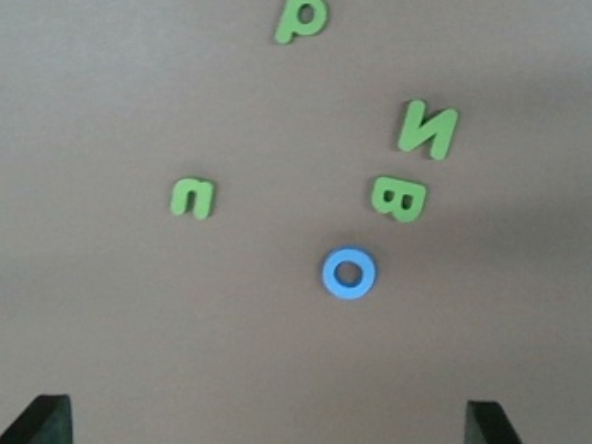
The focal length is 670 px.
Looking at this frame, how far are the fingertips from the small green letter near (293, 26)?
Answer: The gap between the jaw tips and the small green letter near (293, 26) is about 27.6 centimeters.
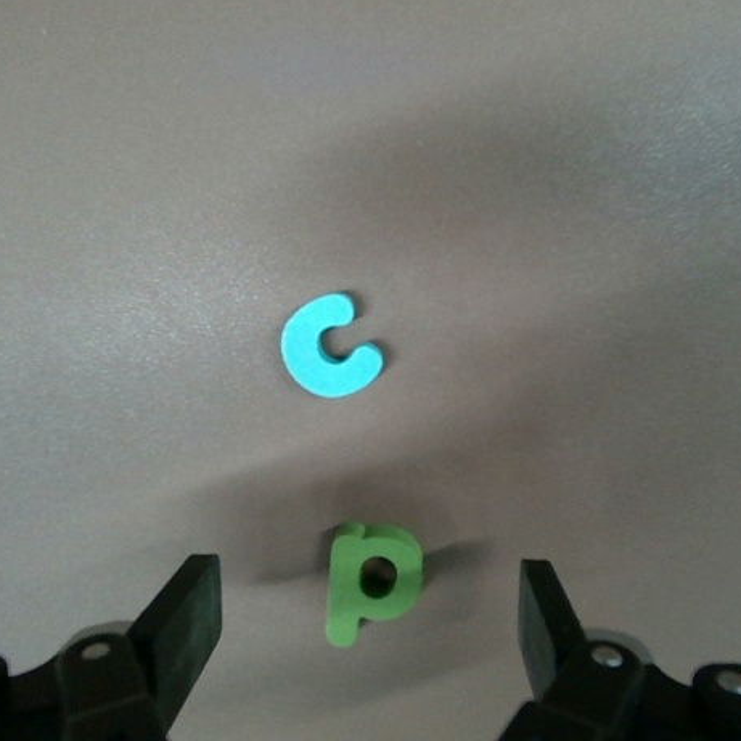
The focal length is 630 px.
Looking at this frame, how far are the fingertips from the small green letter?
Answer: The gap between the jaw tips and the small green letter is about 0.4 centimeters.
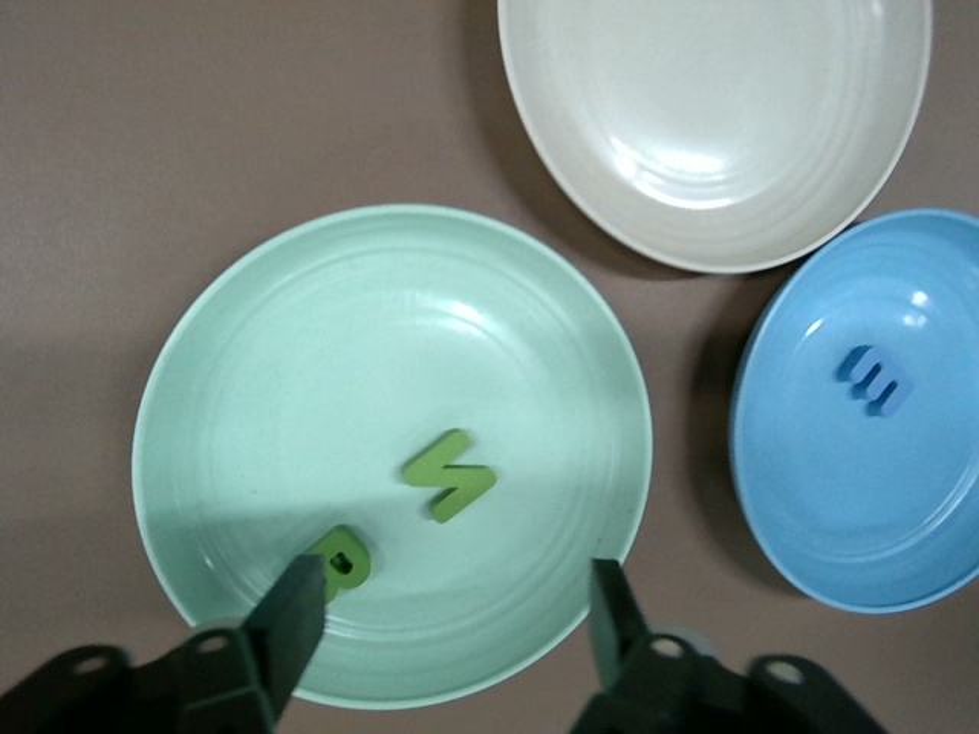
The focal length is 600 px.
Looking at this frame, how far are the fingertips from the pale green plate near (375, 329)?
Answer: The gap between the jaw tips and the pale green plate near (375, 329) is about 11.1 centimeters.
